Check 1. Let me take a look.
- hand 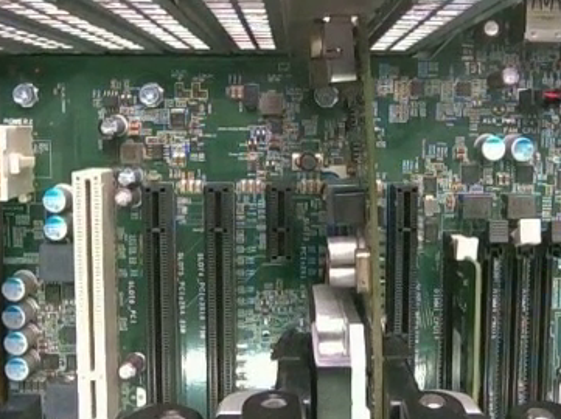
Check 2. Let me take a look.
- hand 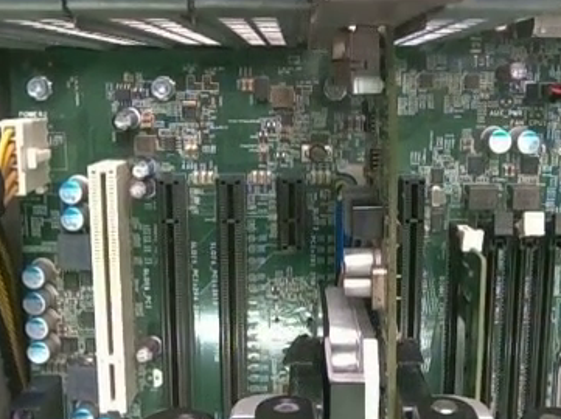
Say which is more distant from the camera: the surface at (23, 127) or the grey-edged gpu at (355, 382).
The surface at (23, 127).

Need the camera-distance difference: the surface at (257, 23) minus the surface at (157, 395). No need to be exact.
Approx. -0.11 m.

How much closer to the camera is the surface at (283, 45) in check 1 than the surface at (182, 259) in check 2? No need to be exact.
0.04 m.

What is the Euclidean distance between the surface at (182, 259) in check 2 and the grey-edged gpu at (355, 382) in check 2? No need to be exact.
Approx. 0.11 m.

